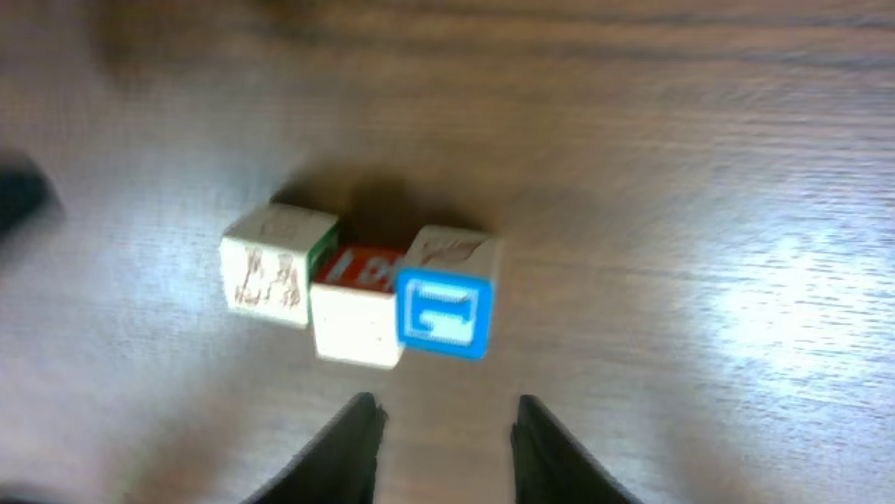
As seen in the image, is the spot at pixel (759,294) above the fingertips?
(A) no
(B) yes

(B)

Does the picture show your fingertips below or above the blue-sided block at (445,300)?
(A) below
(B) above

(A)

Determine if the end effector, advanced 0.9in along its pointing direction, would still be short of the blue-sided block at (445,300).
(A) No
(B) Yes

(B)

